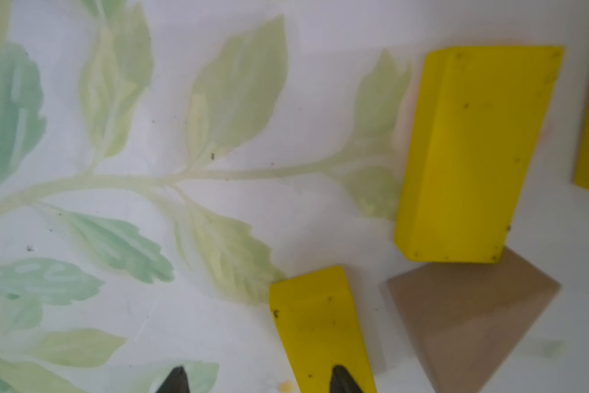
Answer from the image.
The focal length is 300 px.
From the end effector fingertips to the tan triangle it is 6.8 centimetres.
